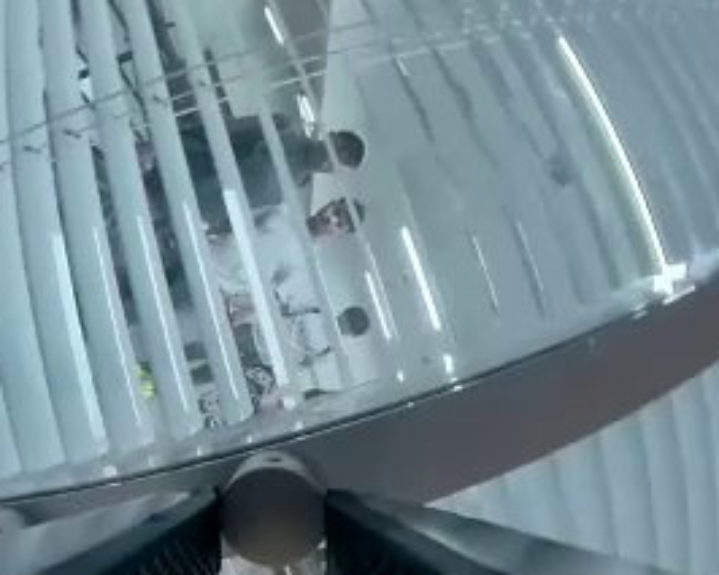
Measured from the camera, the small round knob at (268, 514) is 98 mm away.
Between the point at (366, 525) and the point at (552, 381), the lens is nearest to the point at (366, 525).
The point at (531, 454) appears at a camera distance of 127 mm.
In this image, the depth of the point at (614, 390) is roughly 136 mm.
